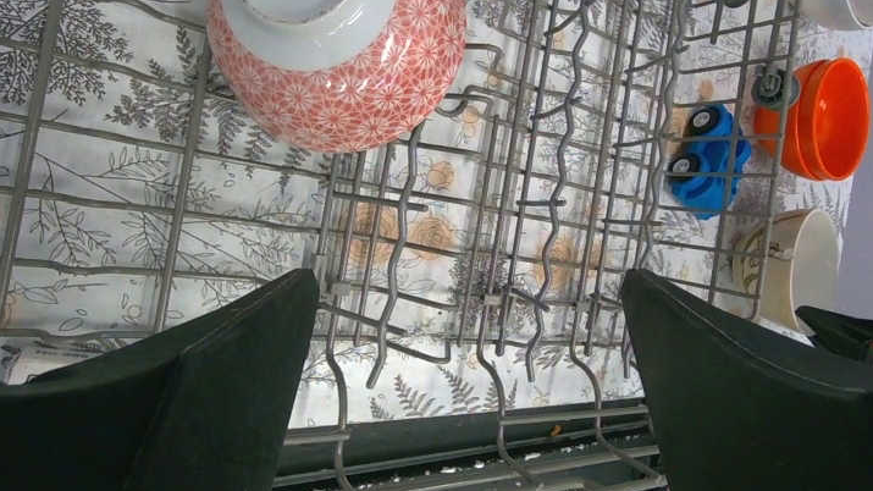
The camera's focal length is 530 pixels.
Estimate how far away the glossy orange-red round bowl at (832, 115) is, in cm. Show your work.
Actual size ~ 11.1 cm
Edge pixels: (832, 60), (832, 180)
Size in pixels = 180 - 60 = 120 px
Depth = focal length * actual size / size in pixels = 530 * 11.1 / 120 = 49.0 cm
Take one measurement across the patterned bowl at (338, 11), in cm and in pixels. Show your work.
Actual size ~ 10.5 cm
Edge pixels: (208, 30), (464, 30)
Size in pixels = 464 - 208 = 256 px
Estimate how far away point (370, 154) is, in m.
0.301
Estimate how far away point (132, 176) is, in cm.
23.7
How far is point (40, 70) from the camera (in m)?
0.215
